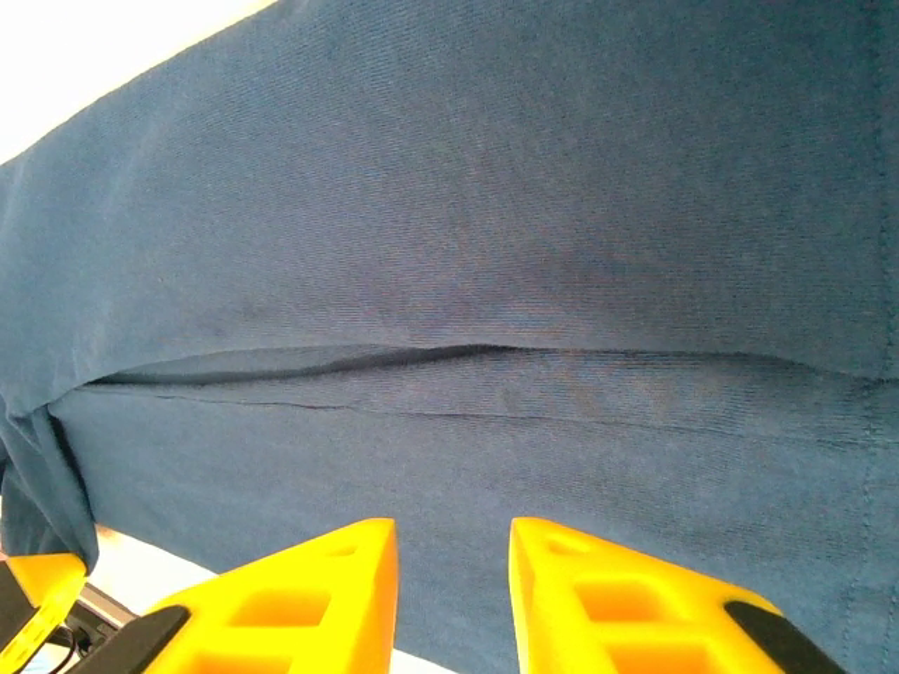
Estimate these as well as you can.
Q1. My fingers need to get to the navy cloth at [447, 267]. Left or right, up or down, forward or back, by how much each in centimetres? Round it. Digits only. Count left and up and forward as positive.
A1. 0, 3, 6

